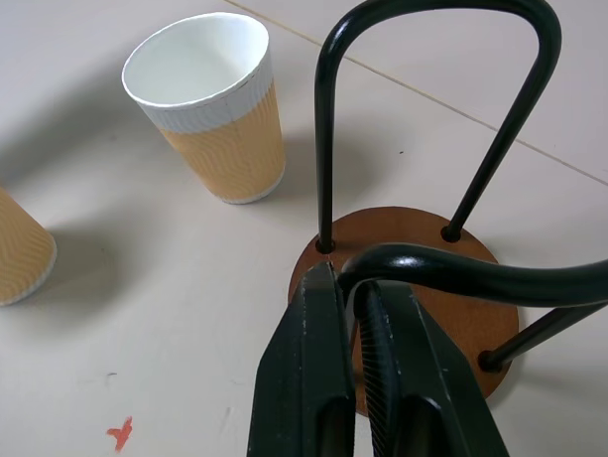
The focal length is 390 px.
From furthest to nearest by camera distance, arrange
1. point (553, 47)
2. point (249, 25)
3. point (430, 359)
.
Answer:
point (249, 25) > point (553, 47) > point (430, 359)

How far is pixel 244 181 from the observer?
23.1 cm

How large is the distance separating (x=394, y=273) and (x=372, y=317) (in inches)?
0.40

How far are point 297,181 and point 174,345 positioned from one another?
0.403 feet

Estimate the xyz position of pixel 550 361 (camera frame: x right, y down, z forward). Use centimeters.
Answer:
(11.4, 6.1, 18.0)

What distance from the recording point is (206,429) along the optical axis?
18.3cm

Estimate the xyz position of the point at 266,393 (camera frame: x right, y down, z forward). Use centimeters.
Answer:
(-0.6, 2.6, 6.1)

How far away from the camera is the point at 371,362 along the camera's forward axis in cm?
7.7

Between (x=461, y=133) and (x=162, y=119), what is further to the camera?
(x=461, y=133)

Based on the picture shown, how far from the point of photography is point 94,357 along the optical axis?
8.23 inches

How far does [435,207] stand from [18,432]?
251mm

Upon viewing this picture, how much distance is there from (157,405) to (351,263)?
157mm

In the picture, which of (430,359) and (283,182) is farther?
(283,182)

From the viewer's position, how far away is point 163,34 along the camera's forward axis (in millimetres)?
208

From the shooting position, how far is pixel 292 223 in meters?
0.24

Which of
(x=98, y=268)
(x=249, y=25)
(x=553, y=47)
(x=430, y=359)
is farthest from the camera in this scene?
(x=98, y=268)

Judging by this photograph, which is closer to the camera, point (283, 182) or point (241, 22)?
point (241, 22)

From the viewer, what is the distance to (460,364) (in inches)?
2.53

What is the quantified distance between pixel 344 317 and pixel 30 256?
0.22 m

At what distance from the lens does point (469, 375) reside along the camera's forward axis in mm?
63

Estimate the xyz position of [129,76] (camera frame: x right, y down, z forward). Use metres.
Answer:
(-0.086, -0.075, 0.193)

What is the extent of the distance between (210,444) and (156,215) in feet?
0.47

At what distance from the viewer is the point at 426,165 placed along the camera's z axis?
0.25 meters
